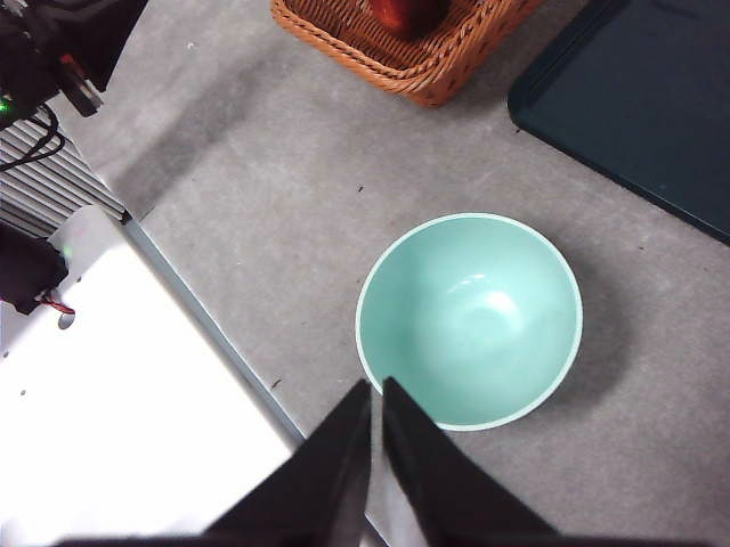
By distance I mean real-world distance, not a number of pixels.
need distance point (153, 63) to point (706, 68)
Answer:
51.6 cm
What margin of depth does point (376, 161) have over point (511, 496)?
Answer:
32.7 cm
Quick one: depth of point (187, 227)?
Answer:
44.6 cm
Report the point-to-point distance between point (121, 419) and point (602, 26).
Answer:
45.6 cm
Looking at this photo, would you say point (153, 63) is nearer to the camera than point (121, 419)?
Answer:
no
